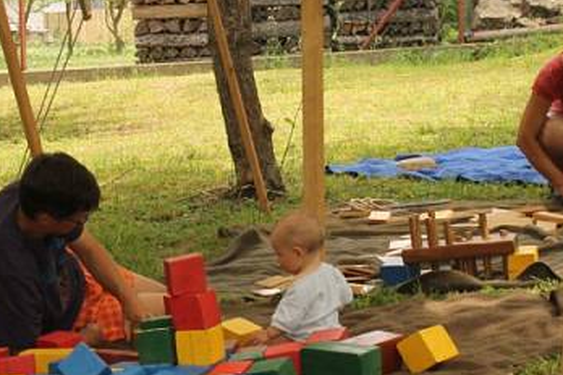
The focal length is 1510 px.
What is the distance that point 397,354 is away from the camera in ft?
18.0

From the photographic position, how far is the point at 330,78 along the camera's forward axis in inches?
748

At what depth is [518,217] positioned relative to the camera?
835 centimetres

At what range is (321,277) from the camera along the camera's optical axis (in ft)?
18.8

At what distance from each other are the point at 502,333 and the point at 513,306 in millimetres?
454

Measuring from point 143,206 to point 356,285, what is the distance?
3.17 meters

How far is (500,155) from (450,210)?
8.46 ft

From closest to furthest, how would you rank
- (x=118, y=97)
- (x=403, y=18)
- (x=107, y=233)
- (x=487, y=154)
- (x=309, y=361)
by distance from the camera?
(x=309, y=361) < (x=107, y=233) < (x=487, y=154) < (x=118, y=97) < (x=403, y=18)

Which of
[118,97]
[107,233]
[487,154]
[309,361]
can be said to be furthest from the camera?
[118,97]

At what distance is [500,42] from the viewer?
20.7 m

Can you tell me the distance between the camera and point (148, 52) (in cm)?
2325

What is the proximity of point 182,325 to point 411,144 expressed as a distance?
714 centimetres

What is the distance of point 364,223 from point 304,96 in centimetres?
349

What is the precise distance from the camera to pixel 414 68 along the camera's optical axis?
1952 centimetres

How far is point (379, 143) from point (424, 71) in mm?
6437

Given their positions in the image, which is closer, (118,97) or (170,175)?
(170,175)

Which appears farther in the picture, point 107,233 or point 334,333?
point 107,233

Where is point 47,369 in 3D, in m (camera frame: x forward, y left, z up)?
(5.41, 0.84, -0.66)

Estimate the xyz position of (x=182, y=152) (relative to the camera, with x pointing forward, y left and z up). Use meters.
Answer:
(12.72, 0.84, 0.29)

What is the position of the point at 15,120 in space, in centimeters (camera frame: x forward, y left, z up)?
(1663, 296, 74)

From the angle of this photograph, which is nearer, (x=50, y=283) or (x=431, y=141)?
(x=50, y=283)

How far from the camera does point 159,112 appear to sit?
16.4 metres

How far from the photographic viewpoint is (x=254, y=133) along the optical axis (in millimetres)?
9697
